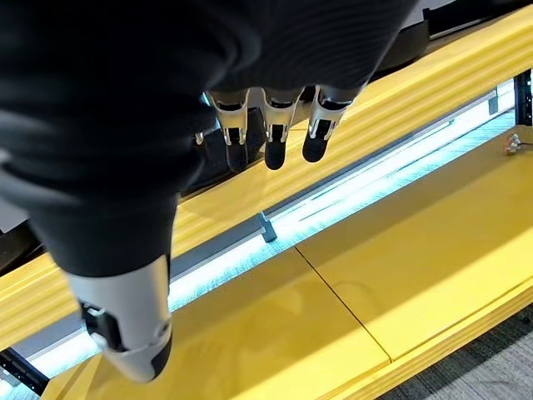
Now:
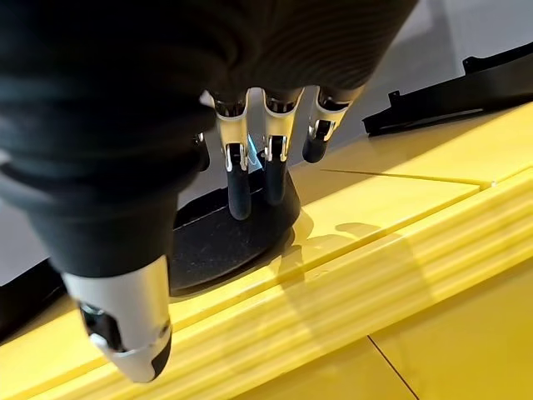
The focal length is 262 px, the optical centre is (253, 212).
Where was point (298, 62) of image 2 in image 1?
on the gripper
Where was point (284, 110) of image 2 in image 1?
on the gripper
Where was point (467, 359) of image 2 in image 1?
[366, 260]
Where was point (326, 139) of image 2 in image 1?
on the gripper
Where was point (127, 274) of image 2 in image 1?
on the gripper
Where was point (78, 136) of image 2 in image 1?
on the gripper
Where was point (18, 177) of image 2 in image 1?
on the gripper
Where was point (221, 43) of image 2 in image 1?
on the gripper
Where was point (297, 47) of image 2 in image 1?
on the gripper
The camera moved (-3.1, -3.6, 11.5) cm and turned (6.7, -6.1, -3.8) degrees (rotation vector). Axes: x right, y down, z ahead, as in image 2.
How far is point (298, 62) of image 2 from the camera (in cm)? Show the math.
Match in image 1: it moves with the camera, so can't triangulate
Estimated depth: about 7.2 cm
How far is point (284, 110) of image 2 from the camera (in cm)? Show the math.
Match in image 1: it moves with the camera, so can't triangulate
Estimated depth: about 14.4 cm
